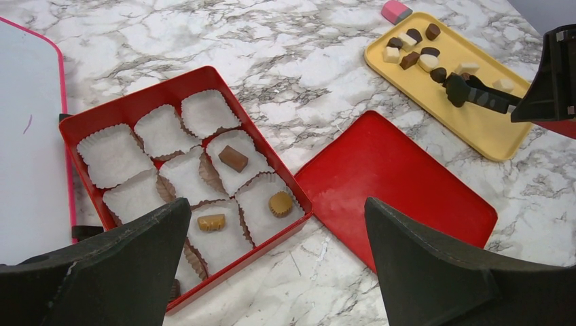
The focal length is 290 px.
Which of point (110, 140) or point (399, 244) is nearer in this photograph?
point (399, 244)

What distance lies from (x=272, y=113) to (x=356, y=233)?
21.6cm

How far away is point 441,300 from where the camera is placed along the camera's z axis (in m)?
0.075

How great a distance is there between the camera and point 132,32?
1.600 ft

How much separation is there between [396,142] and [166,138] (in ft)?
1.114

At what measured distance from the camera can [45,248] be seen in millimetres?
290

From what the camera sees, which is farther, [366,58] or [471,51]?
[471,51]

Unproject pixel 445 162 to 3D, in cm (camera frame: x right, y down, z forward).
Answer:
(24.5, -0.6, 46.3)

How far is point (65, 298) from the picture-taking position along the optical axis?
0.066 metres

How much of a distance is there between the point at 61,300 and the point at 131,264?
0.028 metres

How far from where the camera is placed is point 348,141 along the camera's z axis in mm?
450

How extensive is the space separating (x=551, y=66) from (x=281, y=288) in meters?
0.400

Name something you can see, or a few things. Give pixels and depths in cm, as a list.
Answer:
- tan cup (280,202): 37.1 cm
- open red box (136,102): 37.7 cm
- brown bar (233,158): 39.0 cm
- yellow tray (475,125): 50.3 cm

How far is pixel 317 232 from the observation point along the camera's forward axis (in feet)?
1.256

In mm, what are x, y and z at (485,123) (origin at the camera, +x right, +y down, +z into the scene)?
(340, -76, 509)

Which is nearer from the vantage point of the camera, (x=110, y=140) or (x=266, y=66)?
(x=110, y=140)

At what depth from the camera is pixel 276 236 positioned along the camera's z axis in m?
0.312

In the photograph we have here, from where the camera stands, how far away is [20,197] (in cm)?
29.4
